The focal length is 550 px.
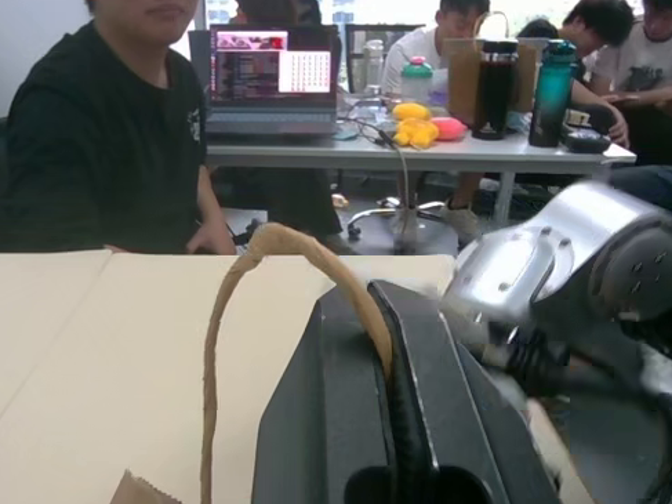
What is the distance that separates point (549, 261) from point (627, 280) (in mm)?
39

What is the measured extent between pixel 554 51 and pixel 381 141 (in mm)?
380

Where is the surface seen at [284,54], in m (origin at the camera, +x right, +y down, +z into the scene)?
(-0.126, -0.483, 1.324)

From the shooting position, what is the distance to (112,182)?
84.8 cm

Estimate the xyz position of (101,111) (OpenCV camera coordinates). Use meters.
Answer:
(-0.358, -0.215, 0.807)

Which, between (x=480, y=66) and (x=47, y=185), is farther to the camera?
(x=480, y=66)

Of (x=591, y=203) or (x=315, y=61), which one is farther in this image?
(x=315, y=61)

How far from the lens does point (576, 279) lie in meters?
0.239

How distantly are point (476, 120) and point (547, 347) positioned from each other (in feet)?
3.533

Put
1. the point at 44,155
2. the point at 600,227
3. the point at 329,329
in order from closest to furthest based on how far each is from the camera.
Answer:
the point at 329,329 → the point at 600,227 → the point at 44,155

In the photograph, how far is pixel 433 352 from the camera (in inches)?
2.76

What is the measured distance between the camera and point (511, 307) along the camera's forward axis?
0.760ft

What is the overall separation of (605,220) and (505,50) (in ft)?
3.423

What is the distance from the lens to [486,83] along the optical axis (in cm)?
120.8

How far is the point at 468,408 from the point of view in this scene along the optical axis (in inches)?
2.51

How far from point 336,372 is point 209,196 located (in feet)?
3.407

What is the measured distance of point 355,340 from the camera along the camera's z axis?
0.073 meters

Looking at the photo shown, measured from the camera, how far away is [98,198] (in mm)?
836

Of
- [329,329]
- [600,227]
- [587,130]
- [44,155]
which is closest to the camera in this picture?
[329,329]

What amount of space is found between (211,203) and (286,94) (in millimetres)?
420

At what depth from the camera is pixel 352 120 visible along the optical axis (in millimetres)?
1345

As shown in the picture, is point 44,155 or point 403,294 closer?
point 403,294

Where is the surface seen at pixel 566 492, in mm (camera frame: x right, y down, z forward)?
(153, 160, 364)
